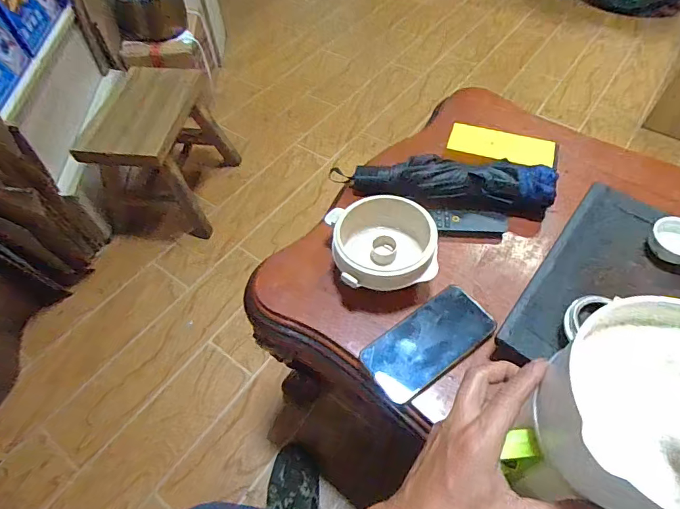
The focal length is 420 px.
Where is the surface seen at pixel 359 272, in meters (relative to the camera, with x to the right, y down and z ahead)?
(0.023, 0.020, 0.483)

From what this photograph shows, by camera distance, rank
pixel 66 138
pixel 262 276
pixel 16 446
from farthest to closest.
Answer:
pixel 66 138 → pixel 16 446 → pixel 262 276

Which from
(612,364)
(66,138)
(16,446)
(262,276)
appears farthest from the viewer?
(66,138)

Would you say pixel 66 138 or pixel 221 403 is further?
pixel 66 138

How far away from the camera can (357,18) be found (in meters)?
1.922

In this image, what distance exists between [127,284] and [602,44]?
1908 mm

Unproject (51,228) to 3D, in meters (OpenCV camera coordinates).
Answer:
(-0.673, -0.061, 0.980)

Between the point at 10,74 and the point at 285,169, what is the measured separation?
2.287ft

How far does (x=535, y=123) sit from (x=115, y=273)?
108.5 cm

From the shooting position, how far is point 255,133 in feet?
4.490

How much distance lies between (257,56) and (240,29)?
0.261 m

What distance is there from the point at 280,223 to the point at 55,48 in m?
0.712

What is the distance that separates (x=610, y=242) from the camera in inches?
20.60

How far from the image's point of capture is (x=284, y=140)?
54.56 inches

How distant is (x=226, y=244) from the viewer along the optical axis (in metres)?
1.171

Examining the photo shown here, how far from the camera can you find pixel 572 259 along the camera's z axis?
51.2 cm

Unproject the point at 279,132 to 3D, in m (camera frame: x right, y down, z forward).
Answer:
(-0.200, -0.403, 1.396)

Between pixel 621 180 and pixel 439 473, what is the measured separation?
579mm

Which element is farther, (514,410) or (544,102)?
(544,102)

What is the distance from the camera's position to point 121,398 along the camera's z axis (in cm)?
95.5

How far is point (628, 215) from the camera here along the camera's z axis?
1.779 ft

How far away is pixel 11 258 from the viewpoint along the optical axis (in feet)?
3.097

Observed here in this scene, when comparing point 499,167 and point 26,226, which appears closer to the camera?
point 499,167
